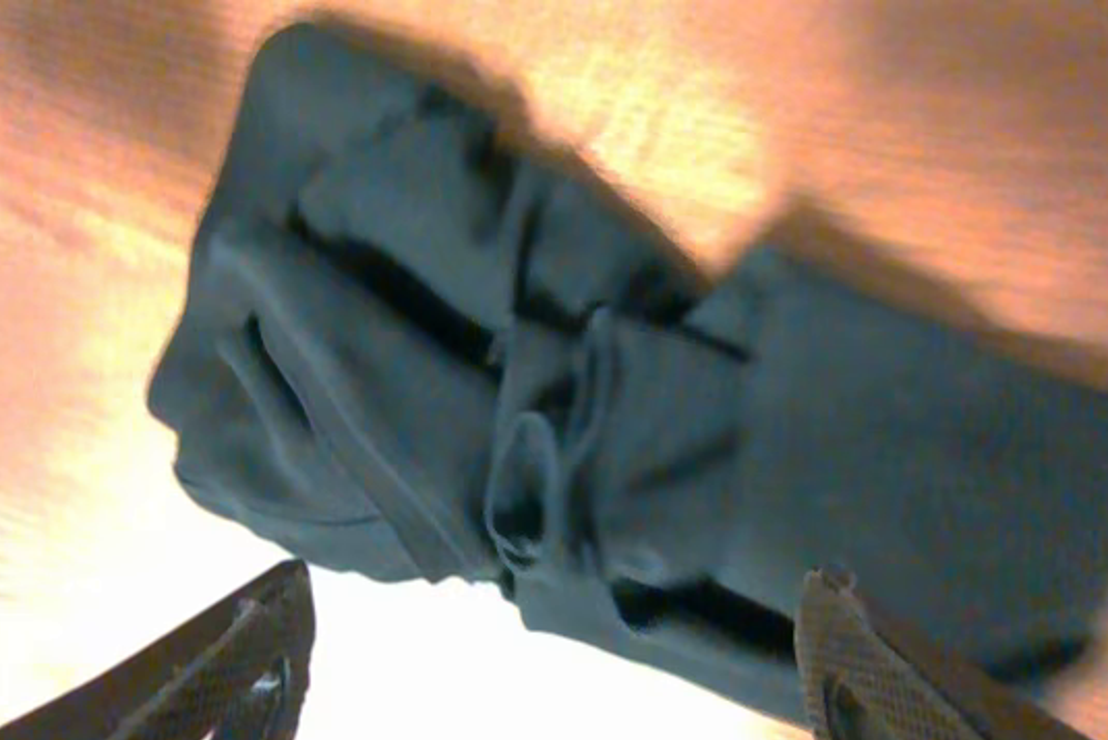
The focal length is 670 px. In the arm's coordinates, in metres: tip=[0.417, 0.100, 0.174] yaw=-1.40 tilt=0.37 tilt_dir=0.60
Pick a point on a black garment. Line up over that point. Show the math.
Black garment: pixel (469, 396)
Going straight down, the gripper lands at: (622, 441)
Offset right in the picture: about -0.053 m
Offset up in the picture: about 0.013 m
Picture right, in the arm's axes = (cos(yaw), sin(yaw)) = (cos(-1.40), sin(-1.40)) = (0.170, -0.985)
Picture up, in the arm's axes = (-sin(yaw), cos(yaw)) = (0.985, 0.170)
Move = offset right * picture right + offset up * picture up = -0.053 * (0.170, -0.985) + 0.013 * (0.985, 0.170) = (0.004, 0.054) m
Target = tip + move = (0.417, 0.100) + (0.004, 0.054) = (0.421, 0.154) m
Distance to move = sqrt(0.004^2 + 0.054^2) = 0.054 m
Lined up before the move (within 0.02 m)? 0.054 >= 0.02, so no
